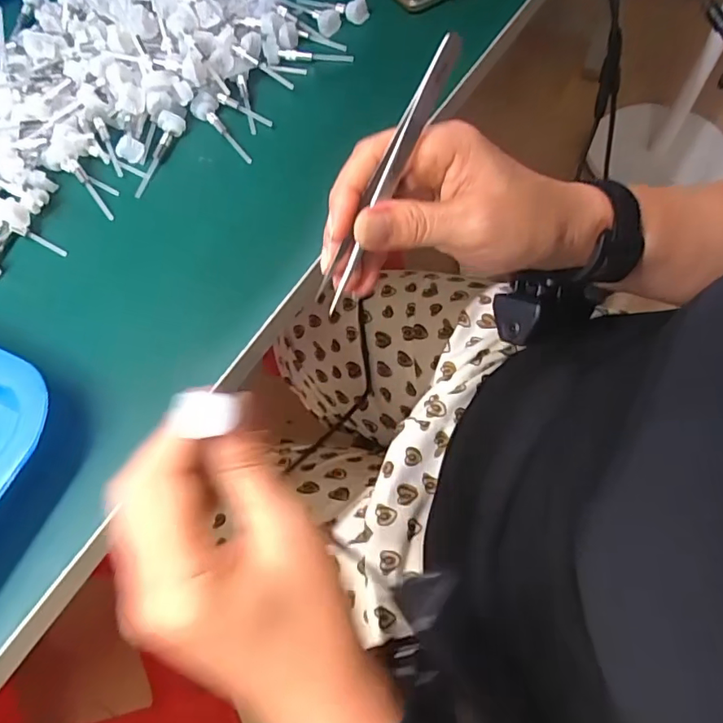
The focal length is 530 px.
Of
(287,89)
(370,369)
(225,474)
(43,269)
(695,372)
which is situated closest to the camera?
(225,474)

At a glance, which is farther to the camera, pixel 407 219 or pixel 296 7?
pixel 296 7

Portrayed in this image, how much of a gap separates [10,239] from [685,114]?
51.07 inches

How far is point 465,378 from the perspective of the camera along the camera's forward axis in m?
0.48

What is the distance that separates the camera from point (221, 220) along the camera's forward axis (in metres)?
0.35

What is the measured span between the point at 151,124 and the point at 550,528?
0.38m

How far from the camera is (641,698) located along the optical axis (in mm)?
270

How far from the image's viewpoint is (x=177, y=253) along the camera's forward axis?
0.34 meters

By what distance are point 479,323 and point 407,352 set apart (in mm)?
75

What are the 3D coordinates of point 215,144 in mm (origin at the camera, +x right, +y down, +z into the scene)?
(-103, -152, 356)

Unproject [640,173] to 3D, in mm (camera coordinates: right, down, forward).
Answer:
(621, -421, 1162)

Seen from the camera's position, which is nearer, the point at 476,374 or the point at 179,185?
the point at 179,185

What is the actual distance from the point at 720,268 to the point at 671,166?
3.473 ft

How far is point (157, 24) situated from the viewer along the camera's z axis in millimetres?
351

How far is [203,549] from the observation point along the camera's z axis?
0.614 ft

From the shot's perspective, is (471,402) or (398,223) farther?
(471,402)

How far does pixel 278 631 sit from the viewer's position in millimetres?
188

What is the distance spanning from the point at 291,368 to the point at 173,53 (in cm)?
35.0

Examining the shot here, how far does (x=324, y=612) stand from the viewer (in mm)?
198

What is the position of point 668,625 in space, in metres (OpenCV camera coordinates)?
(0.138, 0.118, 0.254)

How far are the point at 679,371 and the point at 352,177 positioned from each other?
0.21m

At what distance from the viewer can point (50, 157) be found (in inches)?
13.87

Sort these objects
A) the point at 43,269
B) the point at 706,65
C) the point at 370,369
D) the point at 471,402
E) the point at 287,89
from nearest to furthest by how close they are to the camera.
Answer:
the point at 43,269 < the point at 287,89 < the point at 471,402 < the point at 370,369 < the point at 706,65
